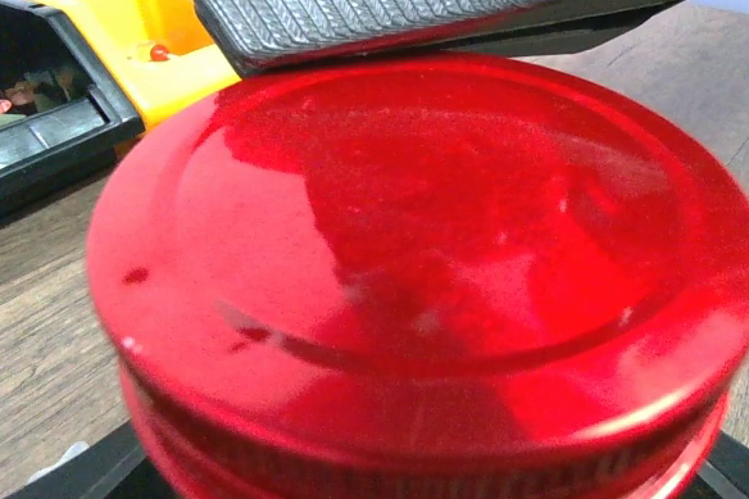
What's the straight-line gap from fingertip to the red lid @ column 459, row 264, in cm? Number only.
5.6
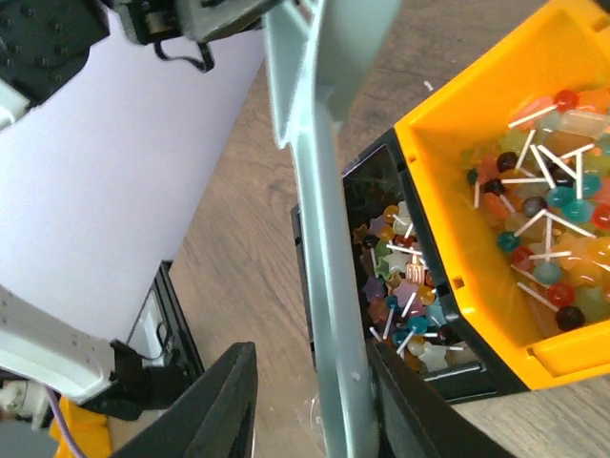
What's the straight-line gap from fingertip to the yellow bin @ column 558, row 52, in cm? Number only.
23.2
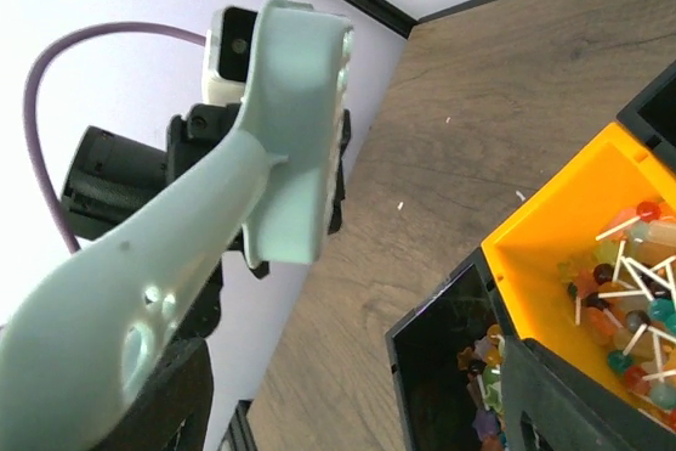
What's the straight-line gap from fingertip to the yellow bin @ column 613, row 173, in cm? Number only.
26.3
